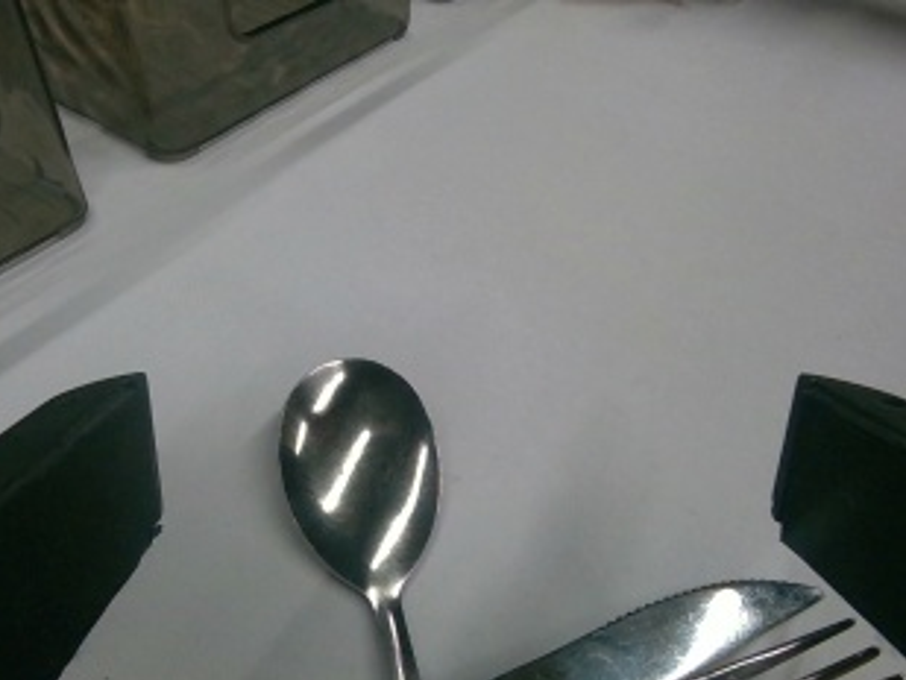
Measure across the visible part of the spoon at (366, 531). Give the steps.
Physical span ≈ 2.7 cm
Edges: (303, 531), (429, 531)
Span in the image = 429 - 303 = 126 px
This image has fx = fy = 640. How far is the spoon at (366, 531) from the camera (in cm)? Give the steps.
Depth = focal length × physical span / span in the image = 640 × 2.7 / 126 = 13.7 cm
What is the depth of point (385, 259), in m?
0.197
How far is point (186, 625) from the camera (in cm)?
12.3
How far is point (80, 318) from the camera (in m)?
0.171
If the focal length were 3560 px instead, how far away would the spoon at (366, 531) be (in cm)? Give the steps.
Depth = focal length × physical span / span in the image = 3560 × 2.7 / 126 = 76.3 cm
